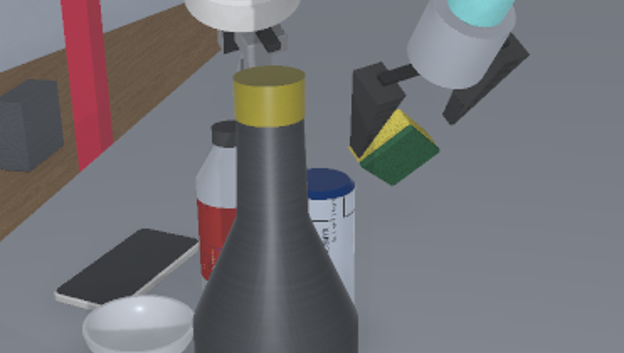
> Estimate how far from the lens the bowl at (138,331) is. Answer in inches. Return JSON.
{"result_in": 30.8}
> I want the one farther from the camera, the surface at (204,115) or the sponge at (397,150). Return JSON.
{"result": "surface at (204,115)"}
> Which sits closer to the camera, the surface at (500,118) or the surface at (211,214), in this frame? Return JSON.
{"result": "surface at (211,214)"}
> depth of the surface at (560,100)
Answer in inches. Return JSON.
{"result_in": 52.1}
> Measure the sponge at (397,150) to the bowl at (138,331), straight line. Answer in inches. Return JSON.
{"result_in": 12.0}
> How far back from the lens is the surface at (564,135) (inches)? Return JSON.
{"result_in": 47.4}
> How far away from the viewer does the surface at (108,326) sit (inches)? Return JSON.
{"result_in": 30.5}
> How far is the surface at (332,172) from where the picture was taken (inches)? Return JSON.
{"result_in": 29.7}
